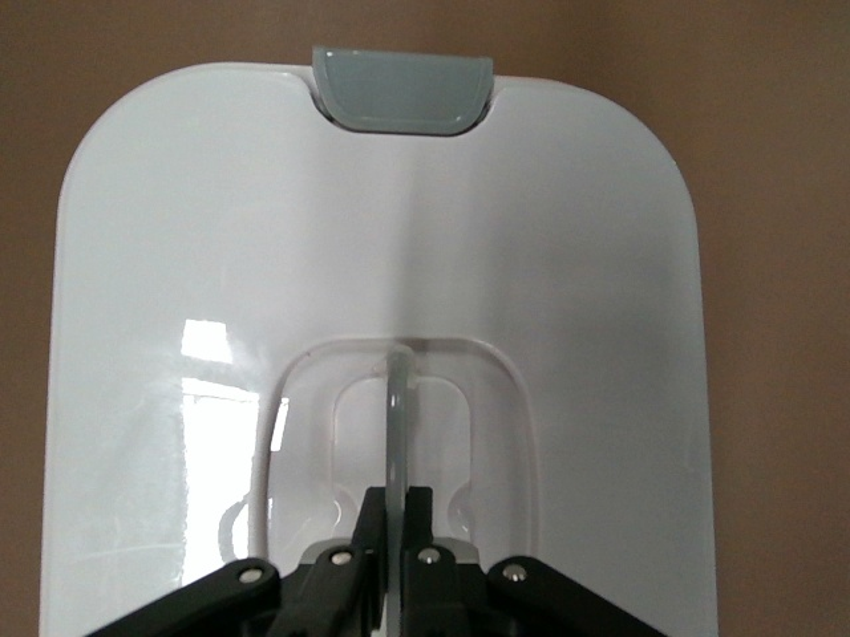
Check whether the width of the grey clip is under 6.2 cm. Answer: Yep
